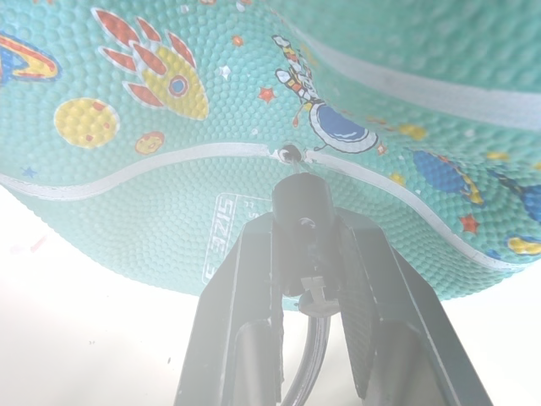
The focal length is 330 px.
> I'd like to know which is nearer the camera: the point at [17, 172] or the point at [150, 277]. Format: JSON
{"answer": "point at [17, 172]"}
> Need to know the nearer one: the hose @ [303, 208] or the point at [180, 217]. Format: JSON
{"answer": "hose @ [303, 208]"}
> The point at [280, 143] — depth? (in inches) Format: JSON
{"answer_in": 4.1}
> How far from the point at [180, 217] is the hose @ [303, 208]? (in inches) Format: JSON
{"answer_in": 1.7}
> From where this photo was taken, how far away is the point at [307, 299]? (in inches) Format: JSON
{"answer_in": 3.6}
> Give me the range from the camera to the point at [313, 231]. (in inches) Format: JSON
{"answer_in": 3.3}
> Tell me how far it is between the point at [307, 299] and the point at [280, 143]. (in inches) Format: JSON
{"answer_in": 1.9}
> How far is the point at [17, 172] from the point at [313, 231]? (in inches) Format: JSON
{"answer_in": 2.8}
